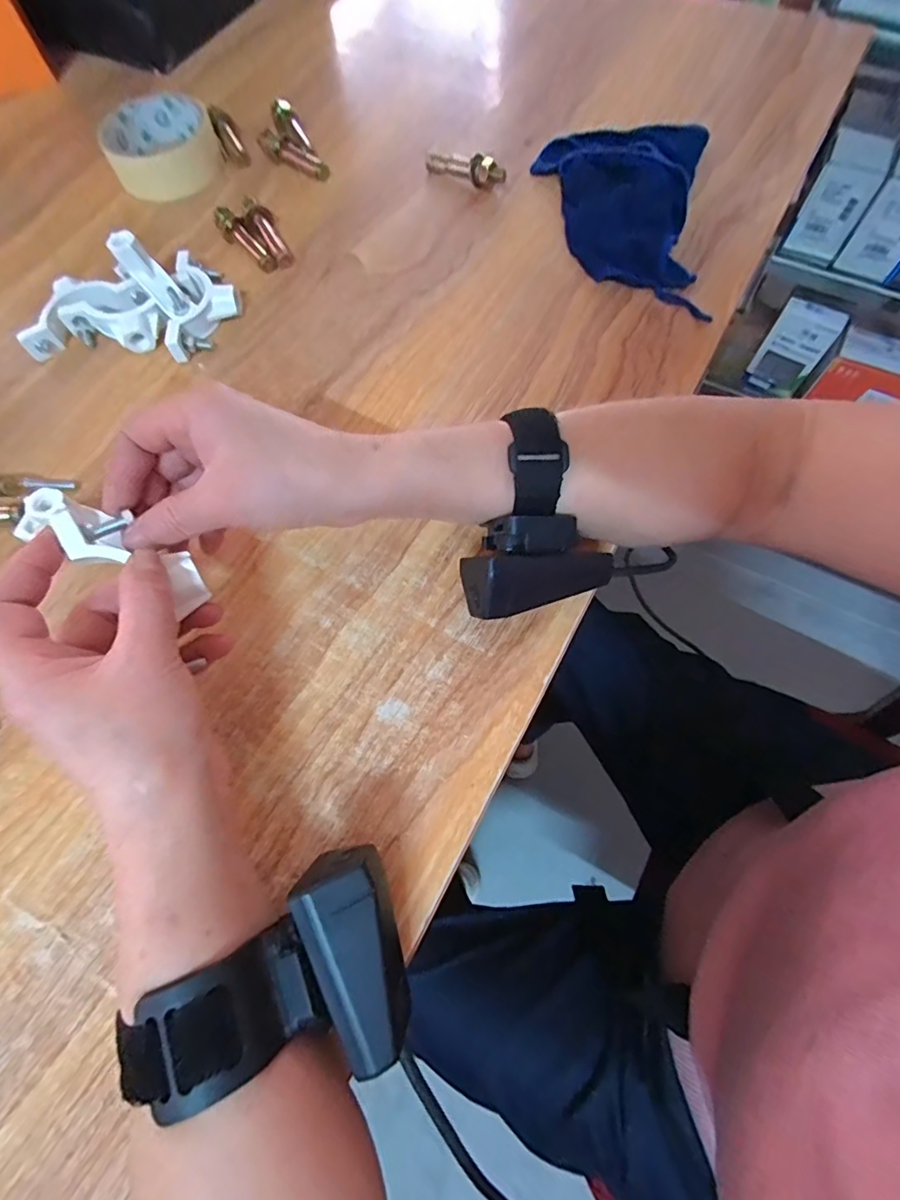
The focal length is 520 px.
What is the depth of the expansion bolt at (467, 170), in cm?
40.6
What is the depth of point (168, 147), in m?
0.407
